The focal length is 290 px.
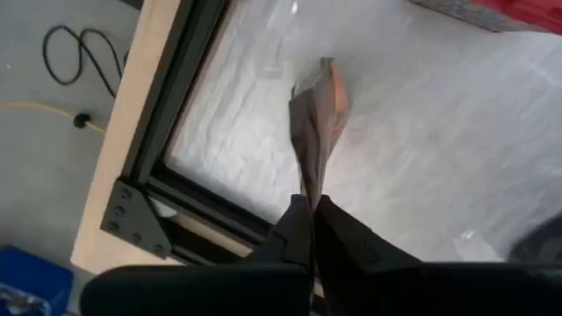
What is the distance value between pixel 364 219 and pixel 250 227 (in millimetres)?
94

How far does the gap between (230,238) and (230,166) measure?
6.0cm

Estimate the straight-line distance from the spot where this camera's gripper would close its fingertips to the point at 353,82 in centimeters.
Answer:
10.4

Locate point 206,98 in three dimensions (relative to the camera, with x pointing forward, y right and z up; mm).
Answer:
(197, -53, 43)

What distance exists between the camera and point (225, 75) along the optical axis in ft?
0.615

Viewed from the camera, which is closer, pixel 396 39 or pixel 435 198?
pixel 396 39

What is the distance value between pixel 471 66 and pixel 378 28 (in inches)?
2.37

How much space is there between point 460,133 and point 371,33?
0.090 meters

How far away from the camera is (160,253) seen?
0.247 meters

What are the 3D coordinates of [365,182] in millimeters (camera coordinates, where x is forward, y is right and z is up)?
(216, 62, -16)

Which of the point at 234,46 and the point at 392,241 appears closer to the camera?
the point at 234,46

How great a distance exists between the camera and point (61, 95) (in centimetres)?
76.0

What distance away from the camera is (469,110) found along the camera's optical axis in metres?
0.179

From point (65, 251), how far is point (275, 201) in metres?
1.247

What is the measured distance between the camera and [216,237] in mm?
254

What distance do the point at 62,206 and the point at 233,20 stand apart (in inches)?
43.64

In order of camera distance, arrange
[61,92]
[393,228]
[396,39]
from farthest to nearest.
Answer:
[61,92]
[393,228]
[396,39]

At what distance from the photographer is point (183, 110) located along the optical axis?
0.659 ft

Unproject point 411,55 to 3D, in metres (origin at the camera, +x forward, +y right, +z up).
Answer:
(0.168, 0.076, 0.062)

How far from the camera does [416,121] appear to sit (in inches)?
7.37

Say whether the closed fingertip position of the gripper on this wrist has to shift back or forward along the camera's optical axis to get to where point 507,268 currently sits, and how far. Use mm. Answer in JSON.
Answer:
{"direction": "back", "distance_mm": 75}

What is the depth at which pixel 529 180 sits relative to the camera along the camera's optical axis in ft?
0.651

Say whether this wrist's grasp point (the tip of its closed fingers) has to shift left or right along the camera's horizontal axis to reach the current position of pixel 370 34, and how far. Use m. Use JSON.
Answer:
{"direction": "right", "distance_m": 0.040}

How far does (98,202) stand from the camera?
0.817 ft

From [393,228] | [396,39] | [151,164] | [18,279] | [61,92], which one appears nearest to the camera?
[396,39]

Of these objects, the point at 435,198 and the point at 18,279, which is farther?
the point at 18,279

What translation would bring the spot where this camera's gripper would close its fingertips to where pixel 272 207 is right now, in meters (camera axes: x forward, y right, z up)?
(0.130, -0.019, -0.020)
